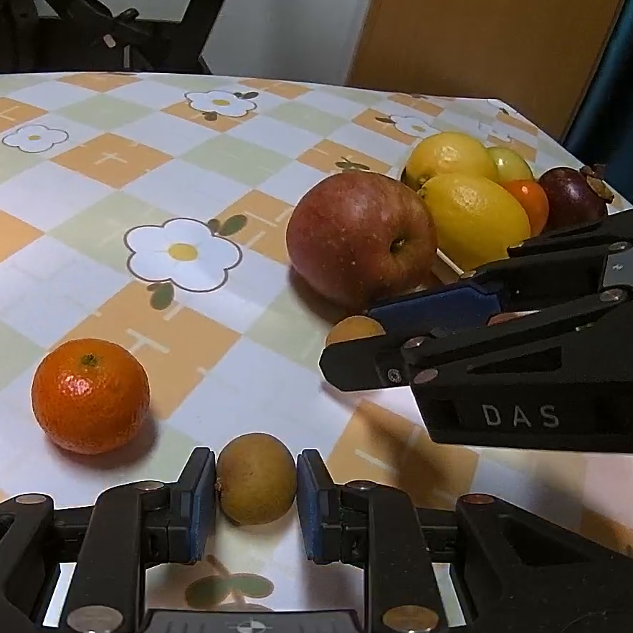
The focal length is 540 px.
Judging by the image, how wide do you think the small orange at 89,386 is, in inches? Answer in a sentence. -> The real-world width of the small orange at 89,386 is close to 1.4in.
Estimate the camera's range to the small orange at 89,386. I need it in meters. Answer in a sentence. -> The range from the camera to the small orange at 89,386 is 0.152m.
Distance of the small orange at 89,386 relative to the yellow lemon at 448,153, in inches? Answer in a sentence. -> A straight line from the yellow lemon at 448,153 to the small orange at 89,386 would be 9.3in long.
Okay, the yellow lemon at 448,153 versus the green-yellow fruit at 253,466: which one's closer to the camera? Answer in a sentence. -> Between the green-yellow fruit at 253,466 and the yellow lemon at 448,153, the nearer to the camera turns out to be the green-yellow fruit.
